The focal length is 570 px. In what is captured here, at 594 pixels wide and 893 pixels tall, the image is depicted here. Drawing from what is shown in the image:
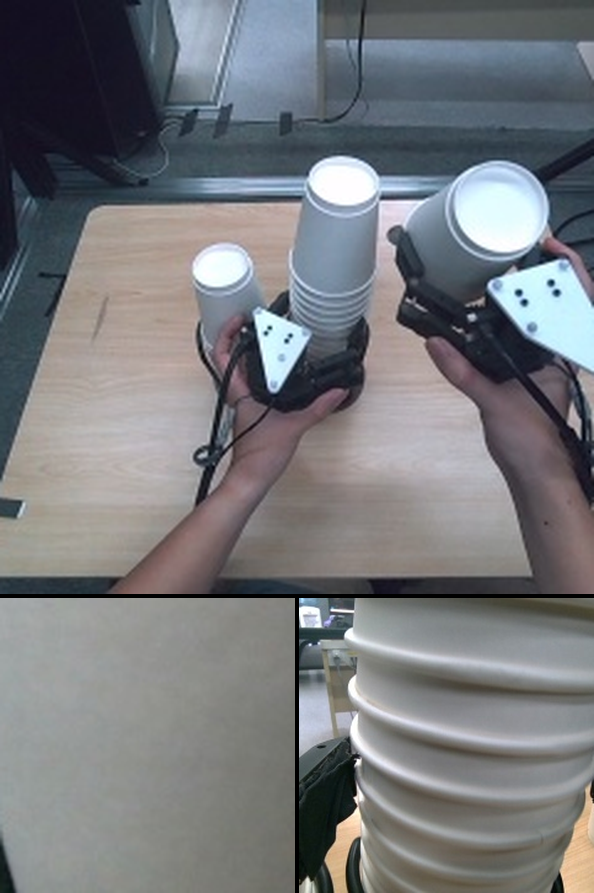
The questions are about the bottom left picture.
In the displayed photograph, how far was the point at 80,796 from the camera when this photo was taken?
56 millimetres

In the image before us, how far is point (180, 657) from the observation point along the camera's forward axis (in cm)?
4.5

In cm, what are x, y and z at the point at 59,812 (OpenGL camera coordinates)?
(-0.8, -0.6, -5.8)

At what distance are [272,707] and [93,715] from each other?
0.051ft

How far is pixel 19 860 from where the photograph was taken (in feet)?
0.22

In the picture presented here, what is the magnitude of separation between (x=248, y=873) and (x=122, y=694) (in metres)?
0.02

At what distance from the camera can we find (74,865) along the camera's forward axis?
0.200 feet

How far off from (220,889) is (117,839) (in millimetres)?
11

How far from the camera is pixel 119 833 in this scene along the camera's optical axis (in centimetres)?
5.5

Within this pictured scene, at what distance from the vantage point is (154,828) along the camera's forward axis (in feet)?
0.17

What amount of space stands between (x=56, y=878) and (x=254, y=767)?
1.08 inches

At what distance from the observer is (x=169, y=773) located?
5.0 cm

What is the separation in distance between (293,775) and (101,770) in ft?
0.06

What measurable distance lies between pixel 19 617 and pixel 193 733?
0.056 feet

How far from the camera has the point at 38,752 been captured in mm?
56

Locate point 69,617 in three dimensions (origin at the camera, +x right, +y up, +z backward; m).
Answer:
(-0.006, 0.010, -0.047)

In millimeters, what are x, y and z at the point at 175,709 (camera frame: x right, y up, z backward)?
(2, 3, -47)

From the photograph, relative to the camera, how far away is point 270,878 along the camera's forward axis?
5.1 cm
